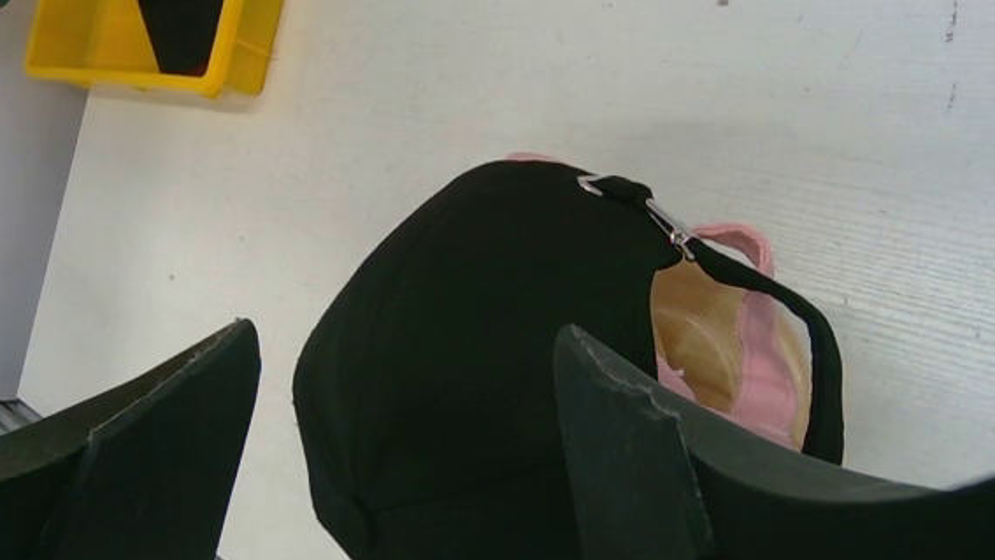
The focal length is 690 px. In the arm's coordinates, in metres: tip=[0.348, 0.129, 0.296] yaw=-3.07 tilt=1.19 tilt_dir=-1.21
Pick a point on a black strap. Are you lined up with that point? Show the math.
Black strap: pixel (825, 418)
Going straight down, the gripper lands at: (500, 352)
Error right in the picture ≈ 0.068 m
Error up in the picture ≈ -0.017 m
Picture right, in the arm's axes = (cos(yaw), sin(yaw)) = (cos(-3.07), sin(-3.07)) = (-0.997, -0.072)
Picture up, in the arm's axes = (-sin(yaw), cos(yaw)) = (0.072, -0.997)
Move = error right * picture right + error up * picture up = 0.068 * (-0.997, -0.072) + (-0.017) * (0.072, -0.997) = (-0.069, 0.012) m
Goal = tip + move = (0.348, 0.129) + (-0.069, 0.012) = (0.279, 0.141) m
Distance to move = sqrt((-0.069)^2 + 0.012^2) = 0.070 m
Lined up (within 0.02 m)? 0.070 >= 0.02, so no
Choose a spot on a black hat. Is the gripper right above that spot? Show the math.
Black hat: pixel (423, 383)
Going straight down, the gripper lands at: (500, 352)
Error right in the picture ≈ -0.021 m
Error up in the picture ≈ -0.008 m
Picture right, in the arm's axes = (cos(yaw), sin(yaw)) = (cos(-3.07), sin(-3.07)) = (-0.997, -0.072)
Picture up, in the arm's axes = (-sin(yaw), cos(yaw)) = (0.072, -0.997)
Move = error right * picture right + error up * picture up = -0.021 * (-0.997, -0.072) + (-0.008) * (0.072, -0.997) = (0.020, 0.009) m
Goal = tip + move = (0.348, 0.129) + (0.020, 0.009) = (0.368, 0.138) m
Distance to move = sqrt(0.020^2 + 0.009^2) = 0.022 m
Lined up (within 0.02 m)? 0.022 >= 0.02, so no
